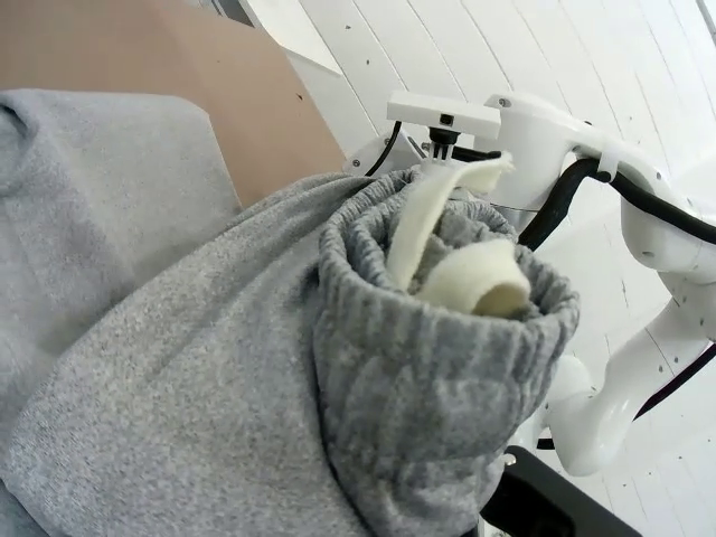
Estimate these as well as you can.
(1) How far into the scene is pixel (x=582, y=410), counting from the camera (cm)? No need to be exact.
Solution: 56 centimetres
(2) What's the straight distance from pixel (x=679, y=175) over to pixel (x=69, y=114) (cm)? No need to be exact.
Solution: 194 centimetres
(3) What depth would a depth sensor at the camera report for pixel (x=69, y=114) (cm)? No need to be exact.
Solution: 18 centimetres
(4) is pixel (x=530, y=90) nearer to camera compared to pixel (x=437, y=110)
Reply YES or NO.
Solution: NO
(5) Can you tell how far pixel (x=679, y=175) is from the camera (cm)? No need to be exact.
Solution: 130 centimetres
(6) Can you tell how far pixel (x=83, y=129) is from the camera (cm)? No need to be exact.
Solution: 19 centimetres
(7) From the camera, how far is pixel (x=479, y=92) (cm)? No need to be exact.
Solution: 141 centimetres
